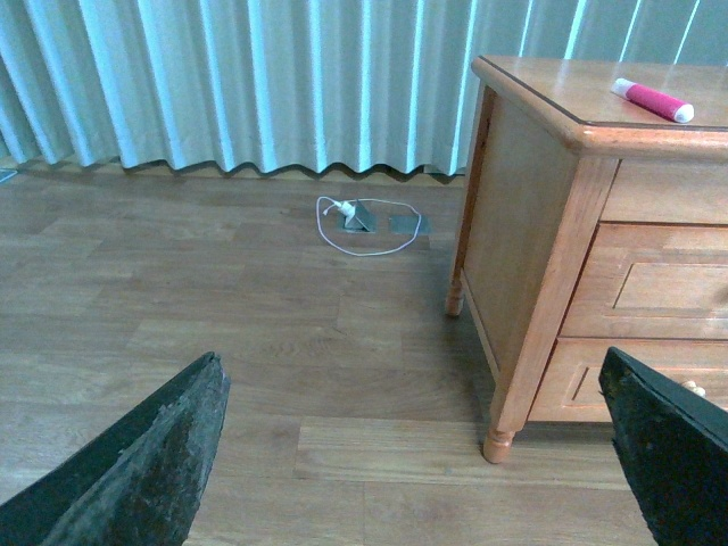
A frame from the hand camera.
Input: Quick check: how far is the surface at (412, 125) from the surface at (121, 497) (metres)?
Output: 1.537
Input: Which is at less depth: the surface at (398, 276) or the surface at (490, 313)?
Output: surface at (490, 313)
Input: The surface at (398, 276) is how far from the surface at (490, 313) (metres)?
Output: 0.428
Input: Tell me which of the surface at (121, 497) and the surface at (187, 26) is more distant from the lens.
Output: surface at (187, 26)
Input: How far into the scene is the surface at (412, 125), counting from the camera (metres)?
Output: 1.492
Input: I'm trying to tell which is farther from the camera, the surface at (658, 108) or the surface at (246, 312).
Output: surface at (246, 312)
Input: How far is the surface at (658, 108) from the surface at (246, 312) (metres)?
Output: 0.804
